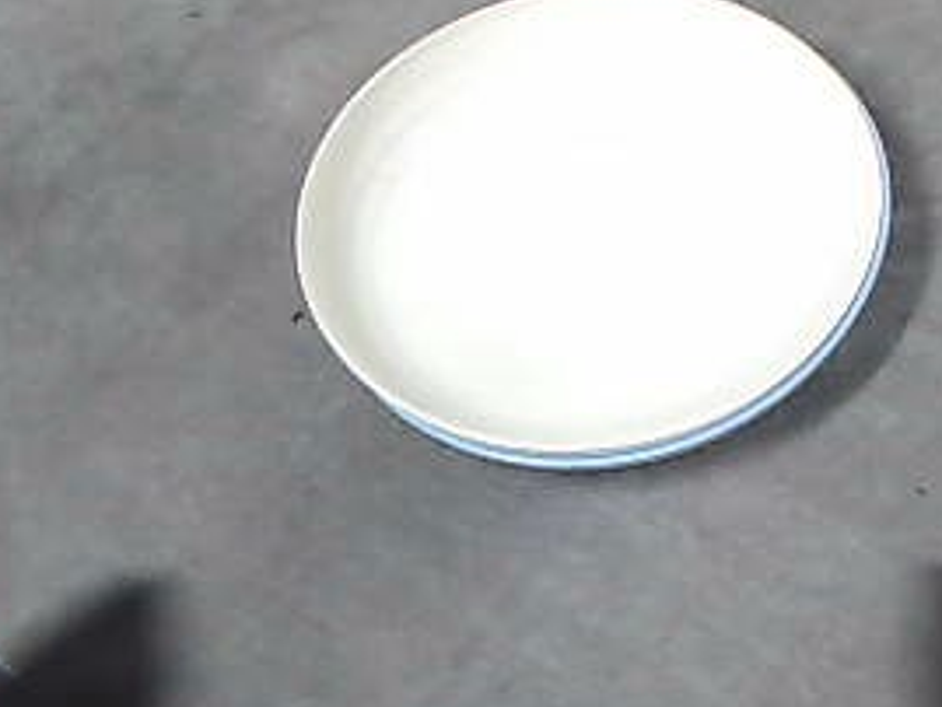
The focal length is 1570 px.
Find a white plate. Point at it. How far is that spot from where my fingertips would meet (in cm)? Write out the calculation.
Where the fingertips would meet: pixel (555, 619), depth: about 12.3 cm
White plate: pixel (597, 211), depth: about 55.8 cm
Forward = object depth - fingertip depth = 55.8 - 12.3 = 43.5 cm
Right of the fingertips: about 1.8 cm
Down from the fingertips: about -4.0 cm
Total distance = sqrt(forward^2 + right^2 + down^2) = sqrt(43.5^2 + 1.8^2 + (-4.0)^2) = 43.7 cm
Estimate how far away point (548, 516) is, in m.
0.505
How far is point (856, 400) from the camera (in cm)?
50.3
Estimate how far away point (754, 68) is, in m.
0.566
